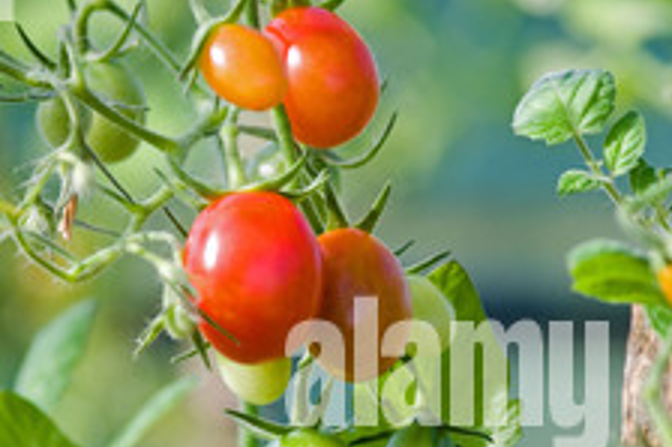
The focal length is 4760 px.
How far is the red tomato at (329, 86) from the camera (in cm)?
107.9
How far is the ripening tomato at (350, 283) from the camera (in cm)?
106.9
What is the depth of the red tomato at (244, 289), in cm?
104.9
